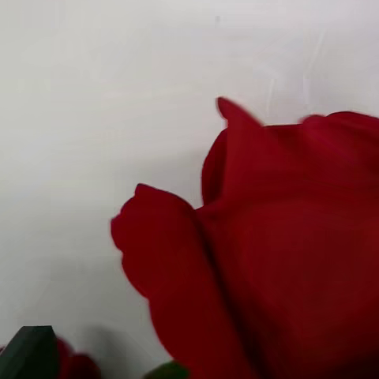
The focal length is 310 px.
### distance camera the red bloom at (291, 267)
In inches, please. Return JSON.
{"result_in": 3.6}

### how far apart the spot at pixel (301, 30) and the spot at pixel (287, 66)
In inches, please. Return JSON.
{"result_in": 0.5}

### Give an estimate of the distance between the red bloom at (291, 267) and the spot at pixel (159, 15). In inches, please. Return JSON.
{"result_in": 3.7}

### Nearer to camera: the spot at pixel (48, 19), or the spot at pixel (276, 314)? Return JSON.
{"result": "spot at pixel (276, 314)"}

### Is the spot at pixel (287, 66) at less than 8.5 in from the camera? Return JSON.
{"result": true}

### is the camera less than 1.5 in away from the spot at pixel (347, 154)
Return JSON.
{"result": false}

